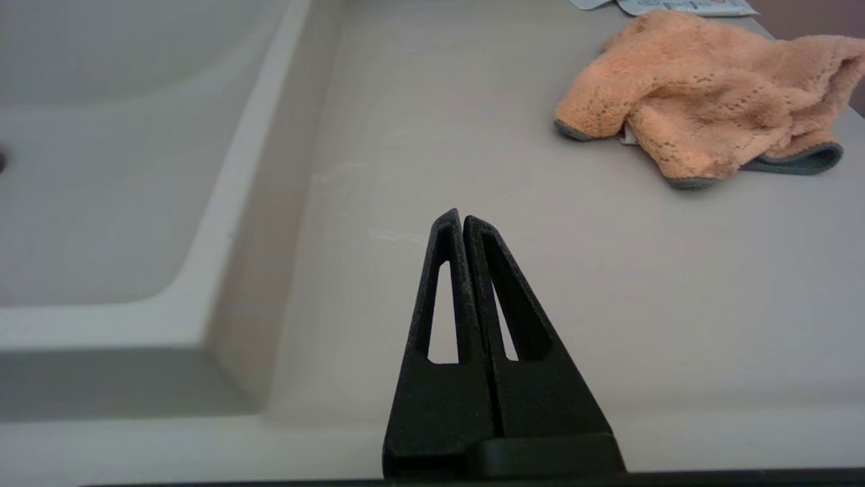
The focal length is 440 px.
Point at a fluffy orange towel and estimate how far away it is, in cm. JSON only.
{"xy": [728, 97], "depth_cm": 25.0}
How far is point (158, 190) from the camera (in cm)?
28.3
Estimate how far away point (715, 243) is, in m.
0.229
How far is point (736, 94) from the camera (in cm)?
24.8
